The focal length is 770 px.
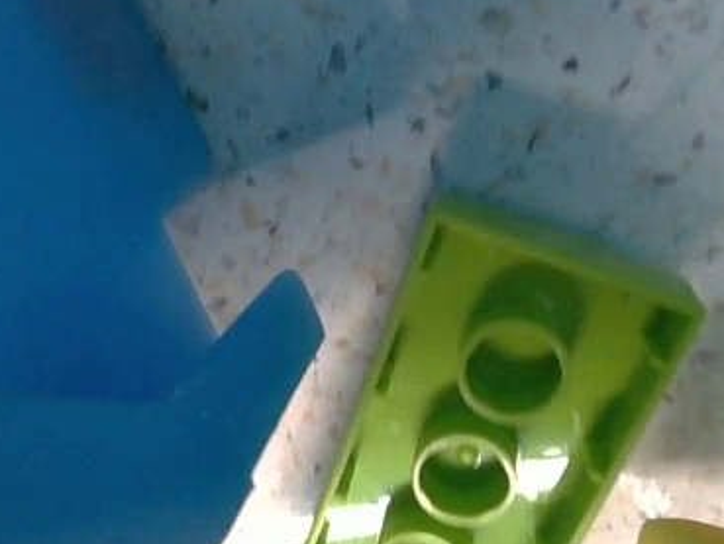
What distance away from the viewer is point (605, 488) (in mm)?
90

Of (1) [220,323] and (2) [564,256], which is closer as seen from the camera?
(2) [564,256]

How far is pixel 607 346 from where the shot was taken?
0.090 meters

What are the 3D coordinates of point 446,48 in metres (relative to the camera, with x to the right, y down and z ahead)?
(0.010, -0.026, 0.090)

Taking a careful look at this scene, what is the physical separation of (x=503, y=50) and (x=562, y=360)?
3.6 centimetres

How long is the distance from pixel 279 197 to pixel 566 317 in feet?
0.128

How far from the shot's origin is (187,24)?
3.72 inches

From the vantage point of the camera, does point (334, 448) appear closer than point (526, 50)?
No

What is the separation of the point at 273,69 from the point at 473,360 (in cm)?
4.3

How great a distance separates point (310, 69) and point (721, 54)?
1.85 inches

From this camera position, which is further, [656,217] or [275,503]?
[275,503]

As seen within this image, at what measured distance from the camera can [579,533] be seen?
0.305 ft

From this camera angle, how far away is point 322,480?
0.114m

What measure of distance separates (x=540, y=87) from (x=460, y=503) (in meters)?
0.053

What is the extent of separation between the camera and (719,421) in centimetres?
10.0

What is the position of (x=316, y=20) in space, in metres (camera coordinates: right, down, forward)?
(-0.005, -0.030, 0.092)

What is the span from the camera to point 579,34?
87 mm

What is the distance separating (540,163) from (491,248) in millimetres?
12

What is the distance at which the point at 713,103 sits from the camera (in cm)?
8.7

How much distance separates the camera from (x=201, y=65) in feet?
0.315

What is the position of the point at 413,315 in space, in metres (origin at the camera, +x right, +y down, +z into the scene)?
(0.006, 0.005, 0.093)
